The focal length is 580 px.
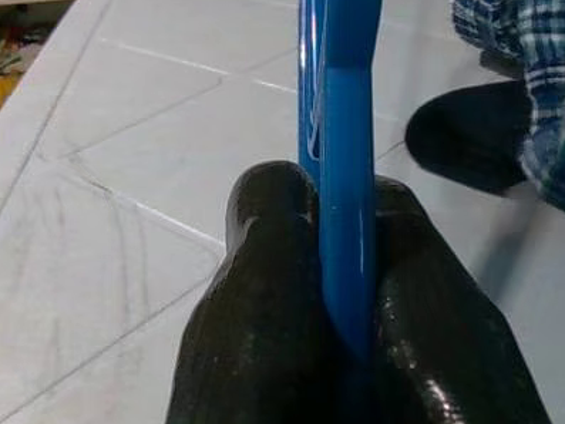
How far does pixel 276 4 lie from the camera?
0.401 metres

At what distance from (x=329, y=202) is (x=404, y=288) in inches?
0.50

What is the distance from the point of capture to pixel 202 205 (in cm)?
22.1

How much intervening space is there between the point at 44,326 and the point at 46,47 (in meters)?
0.242

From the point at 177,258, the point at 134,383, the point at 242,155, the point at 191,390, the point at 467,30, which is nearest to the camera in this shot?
the point at 191,390

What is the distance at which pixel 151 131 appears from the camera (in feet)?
0.875

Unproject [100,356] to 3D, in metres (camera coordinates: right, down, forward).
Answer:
(-0.052, 0.041, 0.171)

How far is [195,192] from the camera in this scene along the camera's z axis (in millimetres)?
227

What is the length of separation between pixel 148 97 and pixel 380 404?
258 mm

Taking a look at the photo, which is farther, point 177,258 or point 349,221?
point 177,258

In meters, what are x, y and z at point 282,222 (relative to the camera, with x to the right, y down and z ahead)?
(0.000, 0.001, 0.072)

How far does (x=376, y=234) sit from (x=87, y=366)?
128mm

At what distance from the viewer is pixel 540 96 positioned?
18.6cm

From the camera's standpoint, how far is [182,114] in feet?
0.909

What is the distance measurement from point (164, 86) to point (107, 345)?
0.169 meters

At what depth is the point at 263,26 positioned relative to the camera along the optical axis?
1.201 feet

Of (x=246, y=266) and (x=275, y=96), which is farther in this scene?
(x=275, y=96)

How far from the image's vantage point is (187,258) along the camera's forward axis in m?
0.199

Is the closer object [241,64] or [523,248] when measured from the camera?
[523,248]

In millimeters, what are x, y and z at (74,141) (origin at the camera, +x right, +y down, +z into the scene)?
(-96, -33, 266)

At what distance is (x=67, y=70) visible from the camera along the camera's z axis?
1.091ft

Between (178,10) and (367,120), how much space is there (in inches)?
14.64

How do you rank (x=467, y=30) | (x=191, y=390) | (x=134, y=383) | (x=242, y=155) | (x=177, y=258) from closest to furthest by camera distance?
(x=191, y=390), (x=134, y=383), (x=177, y=258), (x=242, y=155), (x=467, y=30)
